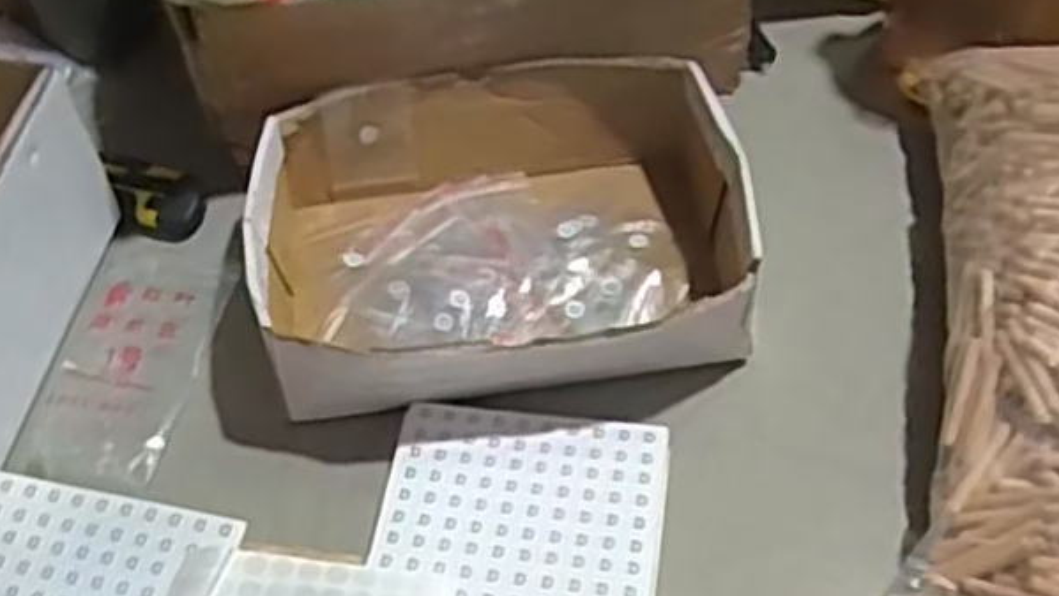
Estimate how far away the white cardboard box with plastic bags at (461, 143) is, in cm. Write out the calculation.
Endpoints: (246, 270), (754, 198)
Physical size ≈ 26.3 cm
Size in the image = √((754 - 246)² + (270 - 198)²) = 513 px
Focal length ≈ 1210 px
Depth = focal length · physical size / size in the image = 1210 · 26.3 / 513 = 62.0 cm
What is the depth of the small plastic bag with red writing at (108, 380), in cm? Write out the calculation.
Endpoints: (6, 468), (237, 240)
Physical size ≈ 16.6 cm
Size in the image = √((237 - 6)² + (468 - 240)²) = 325 px
Depth = focal length · physical size / size in the image = 1210 · 16.6 / 325 = 61.8 cm
